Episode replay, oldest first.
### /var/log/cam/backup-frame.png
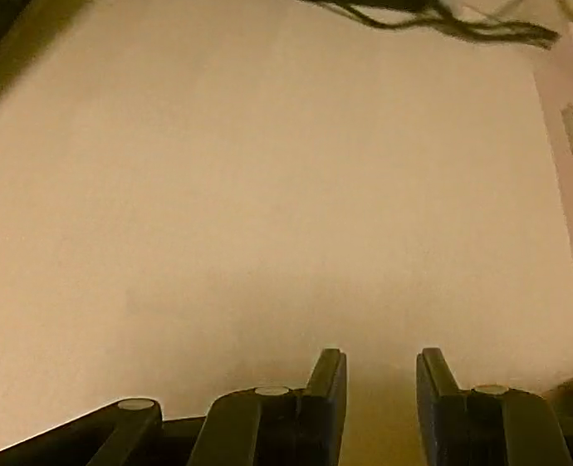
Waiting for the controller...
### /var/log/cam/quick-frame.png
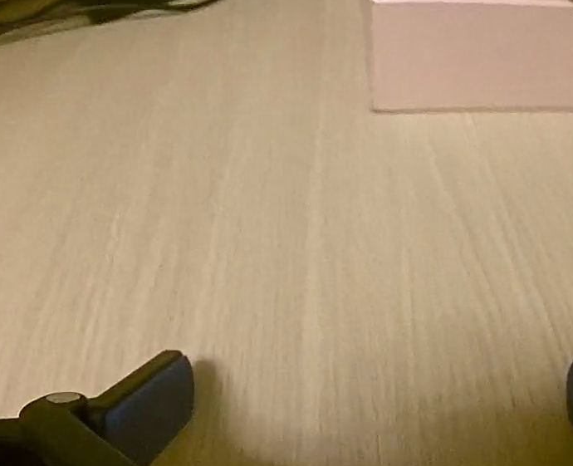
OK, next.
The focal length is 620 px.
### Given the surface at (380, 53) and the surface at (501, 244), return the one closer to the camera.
surface at (501, 244)

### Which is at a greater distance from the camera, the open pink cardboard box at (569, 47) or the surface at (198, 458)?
open pink cardboard box at (569, 47)

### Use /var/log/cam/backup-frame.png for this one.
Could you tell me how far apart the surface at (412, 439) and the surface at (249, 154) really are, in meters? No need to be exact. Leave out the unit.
0.15

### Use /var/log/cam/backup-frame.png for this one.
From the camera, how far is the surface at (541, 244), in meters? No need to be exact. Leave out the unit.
0.32

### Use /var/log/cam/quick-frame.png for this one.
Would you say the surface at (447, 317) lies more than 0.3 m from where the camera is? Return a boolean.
false

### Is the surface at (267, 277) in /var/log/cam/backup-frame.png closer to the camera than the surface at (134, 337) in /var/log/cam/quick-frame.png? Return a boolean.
false

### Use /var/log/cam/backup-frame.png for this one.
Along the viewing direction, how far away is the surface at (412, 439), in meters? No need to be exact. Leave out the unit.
0.22

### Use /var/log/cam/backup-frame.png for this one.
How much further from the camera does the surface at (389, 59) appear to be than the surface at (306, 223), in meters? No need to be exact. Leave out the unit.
0.10

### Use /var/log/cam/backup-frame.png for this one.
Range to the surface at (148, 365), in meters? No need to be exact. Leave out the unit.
0.21

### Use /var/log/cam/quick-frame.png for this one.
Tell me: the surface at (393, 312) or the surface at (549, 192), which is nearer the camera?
surface at (393, 312)

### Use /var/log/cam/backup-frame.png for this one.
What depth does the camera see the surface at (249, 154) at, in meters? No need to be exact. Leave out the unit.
0.29

